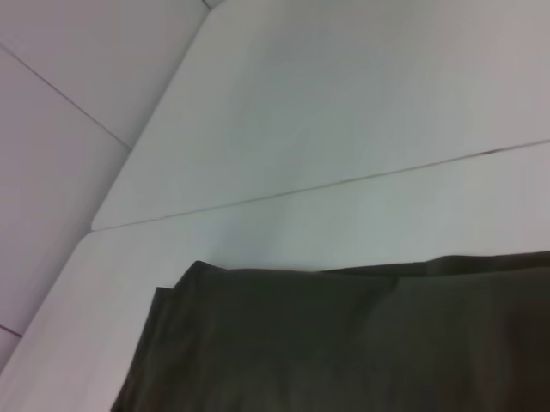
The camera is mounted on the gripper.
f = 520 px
What distance is the spot at pixel (133, 63) from the camera at? Answer: Approximately 1.053m
Which object has the greater depth, the spot at pixel (212, 342) or the spot at pixel (463, 253)? Answer: The spot at pixel (212, 342)
Checking: how far is the spot at pixel (75, 366) from my camera right now? Answer: Approximately 0.670m
Distance from camera to the spot at pixel (75, 172) minus distance to the spot at pixel (210, 305): what is it? Answer: Approximately 0.408m
Quick one: depth of the spot at pixel (223, 227)? Answer: Approximately 0.625m
how far apart the spot at pixel (75, 172) and the spot at pixel (223, 227) Answer: Approximately 0.452m
